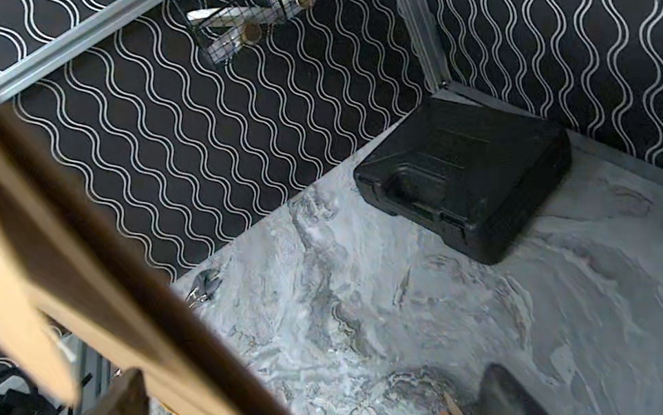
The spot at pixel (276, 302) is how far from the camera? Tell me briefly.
The range from the camera to the spot at pixel (276, 302) is 26.6 inches.
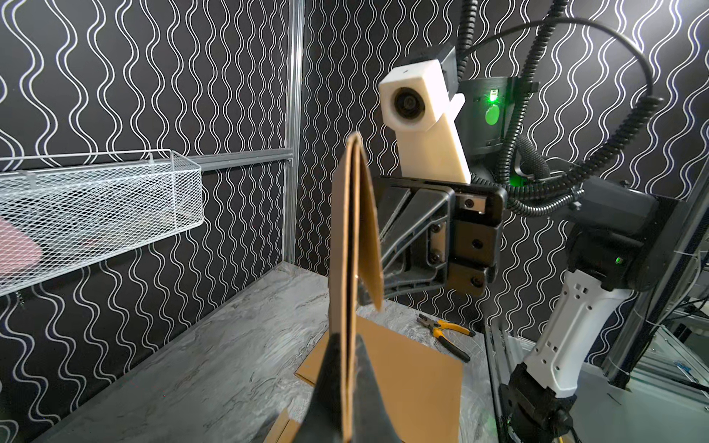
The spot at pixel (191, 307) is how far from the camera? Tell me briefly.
The range from the camera to the spot at pixel (191, 307) is 25.9 inches.
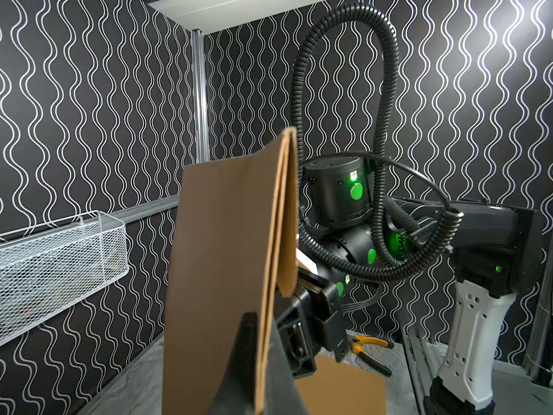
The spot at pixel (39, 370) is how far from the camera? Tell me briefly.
The range from the camera to the spot at pixel (39, 370) is 18.3 inches.
